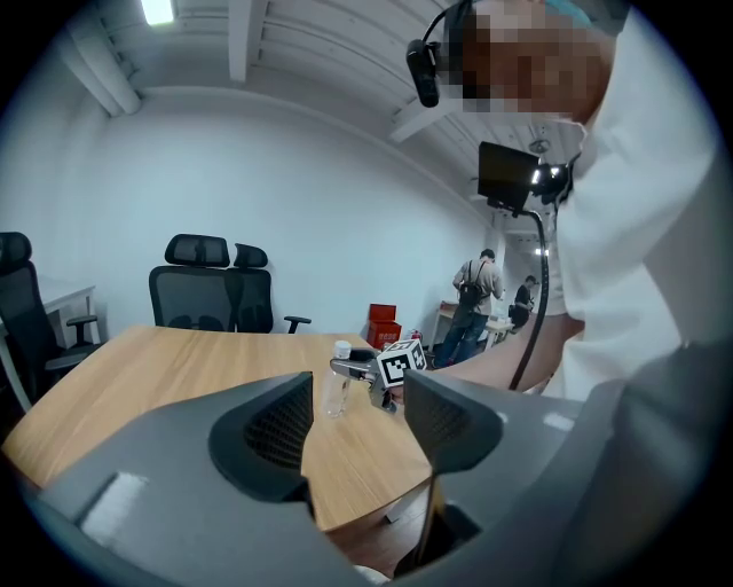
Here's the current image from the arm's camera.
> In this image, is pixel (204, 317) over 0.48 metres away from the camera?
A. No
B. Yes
B.
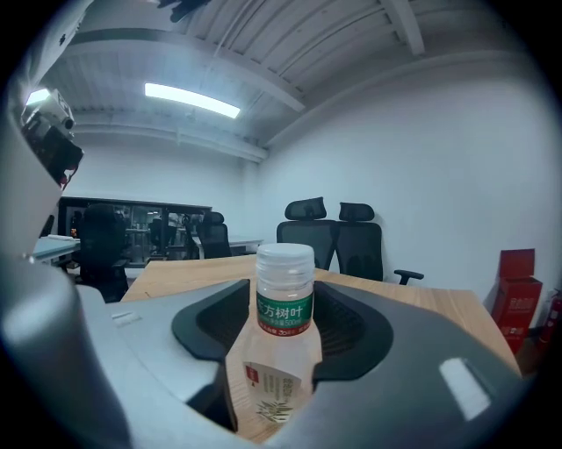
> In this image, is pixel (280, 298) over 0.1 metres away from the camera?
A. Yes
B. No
B.
